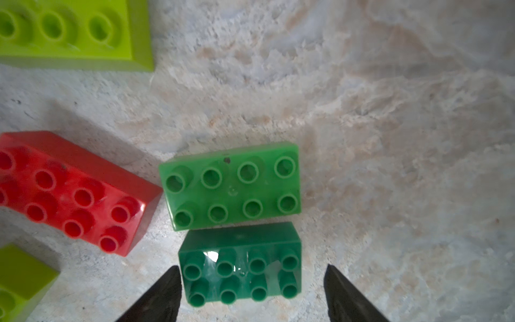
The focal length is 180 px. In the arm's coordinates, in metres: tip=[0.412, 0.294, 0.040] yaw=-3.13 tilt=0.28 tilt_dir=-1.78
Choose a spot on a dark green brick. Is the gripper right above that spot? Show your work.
Dark green brick: pixel (240, 267)
Going straight down, the gripper lands at: (251, 272)
Offset right in the picture ≈ -0.006 m
Offset up in the picture ≈ 0.003 m
Picture right, in the arm's axes = (cos(yaw), sin(yaw)) = (cos(-3.13), sin(-3.13)) = (-1.000, -0.012)
Picture up, in the arm's axes = (-sin(yaw), cos(yaw)) = (0.012, -1.000)
Move = offset right · picture right + offset up · picture up = -0.006 · (-1.000, -0.012) + 0.003 · (0.012, -1.000) = (0.006, -0.003) m
Target = tip + move = (0.412, 0.294) + (0.006, -0.003) = (0.418, 0.291) m
Distance to move = √(0.006² + (-0.003)²) = 0.007 m
Lined up (within 0.02 m)? 0.007 < 0.02, so yes
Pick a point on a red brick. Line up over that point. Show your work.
Red brick: pixel (75, 192)
Going straight down, the gripper lands at: (251, 272)
Offset right in the picture ≈ -0.079 m
Offset up in the picture ≈ 0.043 m
Picture right, in the arm's axes = (cos(yaw), sin(yaw)) = (cos(-3.13), sin(-3.13)) = (-1.000, -0.012)
Picture up, in the arm's axes = (-sin(yaw), cos(yaw)) = (0.012, -1.000)
Move = offset right · picture right + offset up · picture up = -0.079 · (-1.000, -0.012) + 0.043 · (0.012, -1.000) = (0.080, -0.042) m
Target = tip + move = (0.412, 0.294) + (0.080, -0.042) = (0.492, 0.252) m
Distance to move = √(0.080² + (-0.042)²) = 0.090 m
Lined up before the move (within 0.02 m)? 0.090 ≥ 0.02, so no
